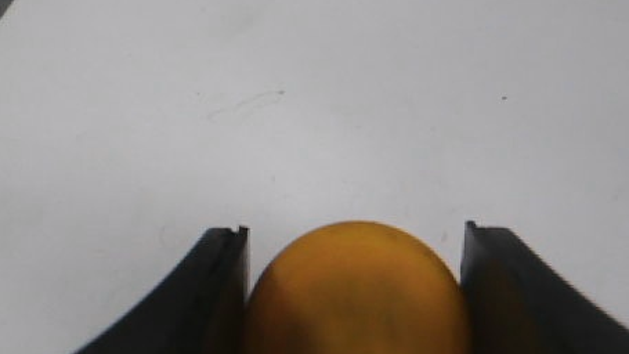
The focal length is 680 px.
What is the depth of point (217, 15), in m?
0.216
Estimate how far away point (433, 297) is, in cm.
11.0
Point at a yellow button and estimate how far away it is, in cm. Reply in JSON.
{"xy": [357, 342], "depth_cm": 10.6}
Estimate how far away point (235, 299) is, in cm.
10.9
